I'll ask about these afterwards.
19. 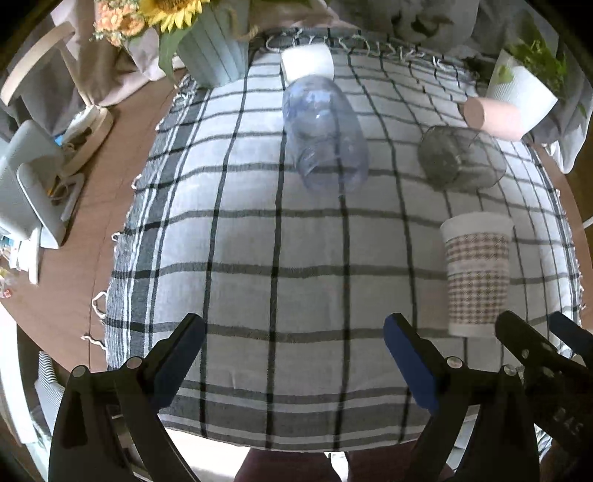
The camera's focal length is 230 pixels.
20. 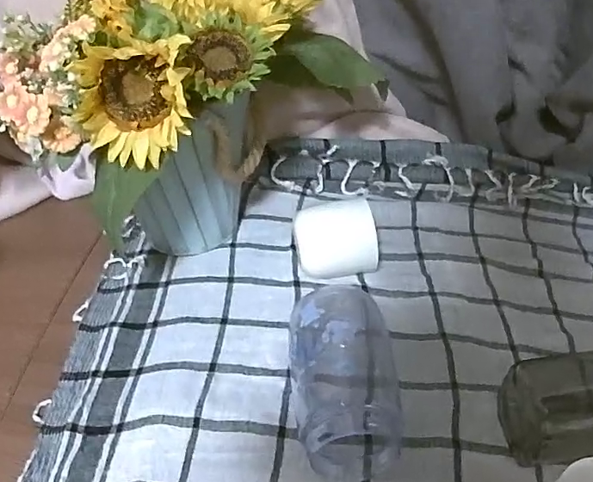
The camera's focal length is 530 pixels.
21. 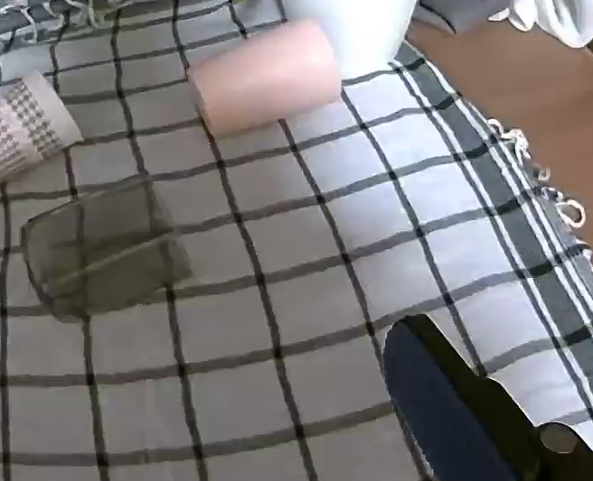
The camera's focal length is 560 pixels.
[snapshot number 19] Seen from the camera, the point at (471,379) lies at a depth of 5 centimeters.
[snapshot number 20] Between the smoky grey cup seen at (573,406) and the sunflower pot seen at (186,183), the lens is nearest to the smoky grey cup.
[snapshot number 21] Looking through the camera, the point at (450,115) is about 45 centimeters away.
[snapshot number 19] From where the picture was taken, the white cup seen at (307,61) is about 23 centimeters away.
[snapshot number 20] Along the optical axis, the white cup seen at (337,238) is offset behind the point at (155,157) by 9 centimeters.
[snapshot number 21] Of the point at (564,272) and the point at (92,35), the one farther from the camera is the point at (92,35).
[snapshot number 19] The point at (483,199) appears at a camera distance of 20 centimeters.
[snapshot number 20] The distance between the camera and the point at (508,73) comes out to 52 centimeters.
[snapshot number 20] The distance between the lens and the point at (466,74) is 53 centimeters.
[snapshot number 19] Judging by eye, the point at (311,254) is 19 centimeters from the camera.
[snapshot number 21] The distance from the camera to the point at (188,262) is 37 centimeters.
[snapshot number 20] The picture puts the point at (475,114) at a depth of 56 centimeters.
